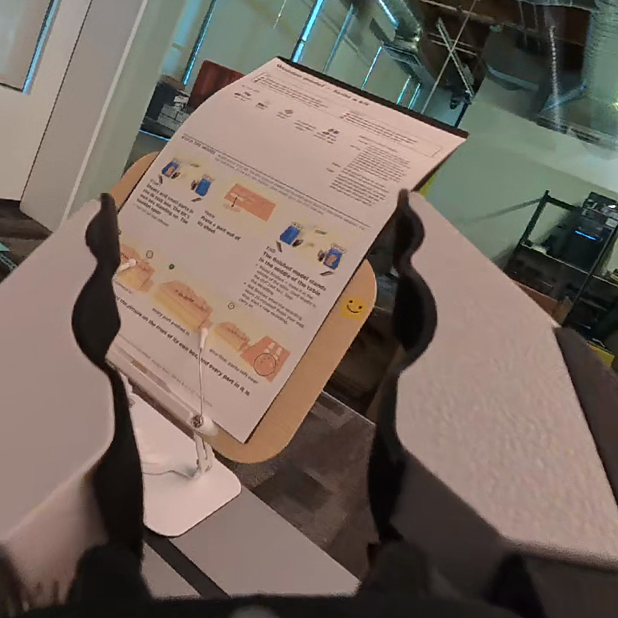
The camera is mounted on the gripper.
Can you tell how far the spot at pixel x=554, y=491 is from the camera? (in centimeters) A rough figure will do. around 7 centimeters
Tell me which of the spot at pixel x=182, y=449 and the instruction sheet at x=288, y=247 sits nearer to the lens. the instruction sheet at x=288, y=247
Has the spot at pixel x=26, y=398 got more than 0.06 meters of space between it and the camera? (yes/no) yes
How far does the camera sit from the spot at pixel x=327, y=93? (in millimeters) around 697 millimeters
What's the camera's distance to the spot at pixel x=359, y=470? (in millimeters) around 2582 millimeters
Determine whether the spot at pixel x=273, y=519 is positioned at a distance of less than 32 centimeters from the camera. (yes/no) no
